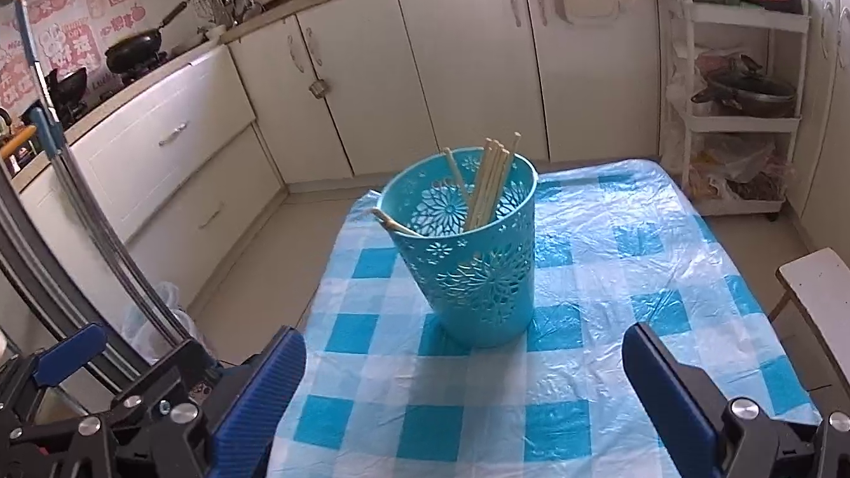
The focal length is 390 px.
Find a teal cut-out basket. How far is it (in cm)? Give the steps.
Position in the image: (477, 278)
Edge pixels: (398, 250), (533, 252)
Size in pixels = sqrt((533 - 398)^2 + (252 - 250)^2) = 135 px
Real size: about 11.1 cm
Distance = focal length * real size / size in pixels = 390 * 11.1 / 135 = 32.1 cm
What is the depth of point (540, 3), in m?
0.94
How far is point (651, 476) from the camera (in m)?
0.23
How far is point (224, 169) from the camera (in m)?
1.24
